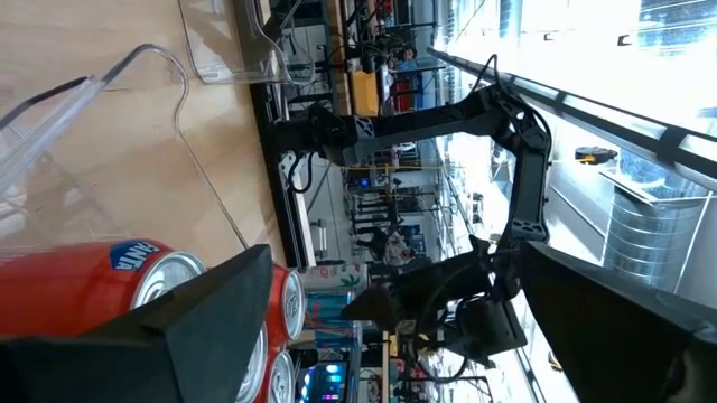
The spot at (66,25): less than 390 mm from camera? yes
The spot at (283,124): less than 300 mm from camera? no
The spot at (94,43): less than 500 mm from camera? yes
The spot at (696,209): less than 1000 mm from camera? no
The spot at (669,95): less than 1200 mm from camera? no
